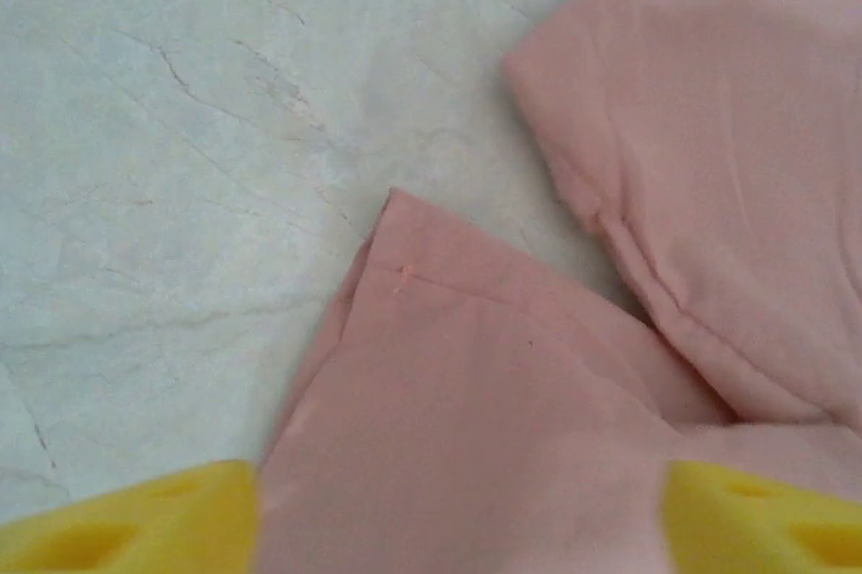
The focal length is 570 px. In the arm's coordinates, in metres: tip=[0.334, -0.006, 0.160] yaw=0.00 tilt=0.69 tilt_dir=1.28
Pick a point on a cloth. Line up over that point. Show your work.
Cloth: pixel (720, 100)
Where the gripper would land: (379, 435)
Offset right in the image ≈ 0.169 m
Offset up in the image ≈ 0.159 m
Image right, in the arm's axes = (cos(yaw), sin(yaw)) = (cos(0.00), sin(0.00)) = (1.000, 0.000)
Image up, in the arm's axes = (-sin(yaw), cos(yaw)) = (0.000, 1.000)
Move = offset right × image right + offset up × image up = 0.169 × (1.000, 0.000) + 0.159 × (0.000, 1.000) = (0.169, 0.159) m
New position = tip + move = (0.334, -0.006) + (0.169, 0.159) = (0.503, 0.153) m
Distance to move = √(0.169² + 0.159²) = 0.232 m
Lined up before the move (within 0.02 m)? 0.232 ≥ 0.02, so no
